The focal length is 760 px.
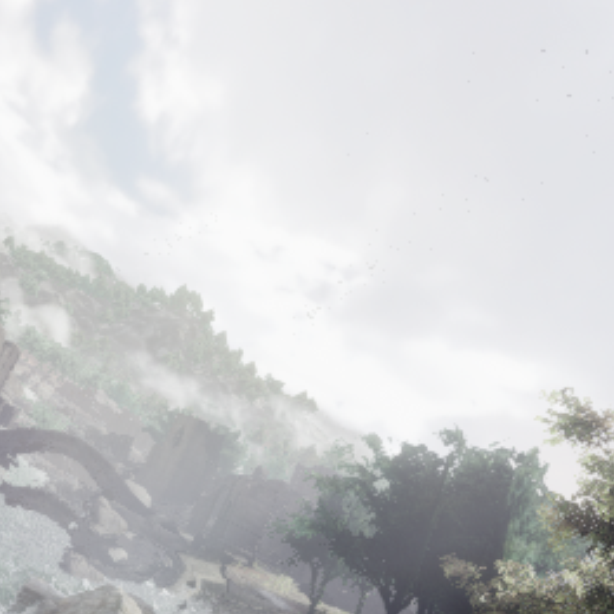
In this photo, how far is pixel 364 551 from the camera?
37236 mm

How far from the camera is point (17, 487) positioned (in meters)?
56.6

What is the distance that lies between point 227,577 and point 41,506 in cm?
1419

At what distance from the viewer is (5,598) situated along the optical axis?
2534 cm

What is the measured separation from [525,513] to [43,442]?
40.0 m

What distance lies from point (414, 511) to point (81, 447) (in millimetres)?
33645

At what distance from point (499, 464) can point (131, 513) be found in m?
32.3

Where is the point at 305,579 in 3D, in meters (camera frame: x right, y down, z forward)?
(-0.78, 25.28, 75.68)

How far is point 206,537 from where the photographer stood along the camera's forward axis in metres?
68.1

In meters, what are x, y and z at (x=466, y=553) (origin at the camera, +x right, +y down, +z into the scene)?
(6.92, 10.99, 37.30)

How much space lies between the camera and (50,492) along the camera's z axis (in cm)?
6899

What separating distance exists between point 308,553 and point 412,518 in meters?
13.0

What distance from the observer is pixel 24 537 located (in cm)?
4214

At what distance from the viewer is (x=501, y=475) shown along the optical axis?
38718mm

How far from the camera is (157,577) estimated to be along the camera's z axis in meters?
47.0

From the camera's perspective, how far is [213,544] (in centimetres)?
6249

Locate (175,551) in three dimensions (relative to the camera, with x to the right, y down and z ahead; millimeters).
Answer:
(-10183, 17837, 58041)
